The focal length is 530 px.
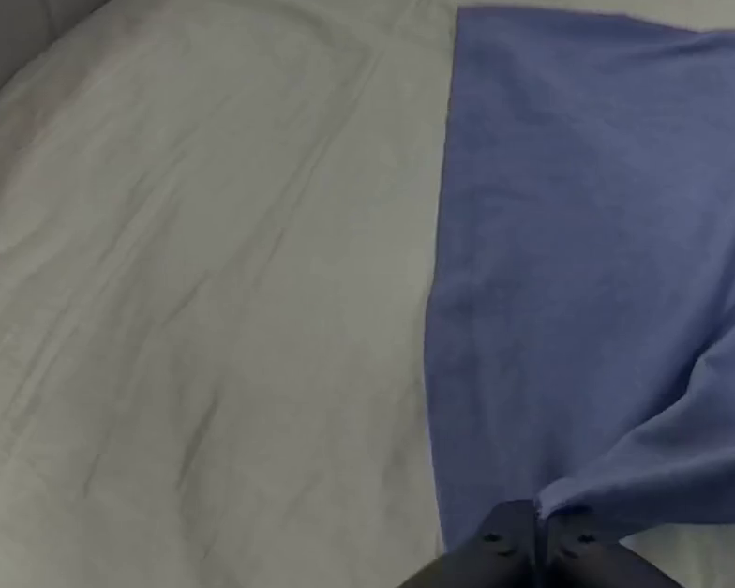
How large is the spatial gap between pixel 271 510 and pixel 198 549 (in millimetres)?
38

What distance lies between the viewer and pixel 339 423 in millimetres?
229

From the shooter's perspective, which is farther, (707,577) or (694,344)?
(694,344)

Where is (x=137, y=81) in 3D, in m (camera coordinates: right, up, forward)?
(-0.238, 0.198, 0.480)

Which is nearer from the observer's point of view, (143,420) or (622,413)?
(622,413)

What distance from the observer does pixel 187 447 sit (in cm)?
23.6

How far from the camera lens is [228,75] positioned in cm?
44.2

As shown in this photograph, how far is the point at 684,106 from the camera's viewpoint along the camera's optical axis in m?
0.315

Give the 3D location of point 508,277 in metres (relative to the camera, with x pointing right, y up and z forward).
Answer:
(0.068, 0.008, 0.252)

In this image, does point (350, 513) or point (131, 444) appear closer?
point (350, 513)

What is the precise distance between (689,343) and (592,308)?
49 millimetres

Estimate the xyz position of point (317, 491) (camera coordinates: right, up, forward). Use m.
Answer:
(-0.024, -0.080, 0.213)

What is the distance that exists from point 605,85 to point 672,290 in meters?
0.194

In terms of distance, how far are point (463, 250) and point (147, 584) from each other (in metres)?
0.217

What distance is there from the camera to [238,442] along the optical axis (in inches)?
9.19

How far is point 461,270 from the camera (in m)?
0.260

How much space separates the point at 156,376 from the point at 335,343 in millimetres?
96

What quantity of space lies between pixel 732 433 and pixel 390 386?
5.78 inches

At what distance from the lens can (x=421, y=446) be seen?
0.703ft

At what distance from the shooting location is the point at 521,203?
0.280 m

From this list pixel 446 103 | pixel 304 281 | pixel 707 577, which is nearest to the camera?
pixel 707 577

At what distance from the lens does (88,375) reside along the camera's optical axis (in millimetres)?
271

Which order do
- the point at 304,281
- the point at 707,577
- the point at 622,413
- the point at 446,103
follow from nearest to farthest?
the point at 707,577
the point at 622,413
the point at 304,281
the point at 446,103
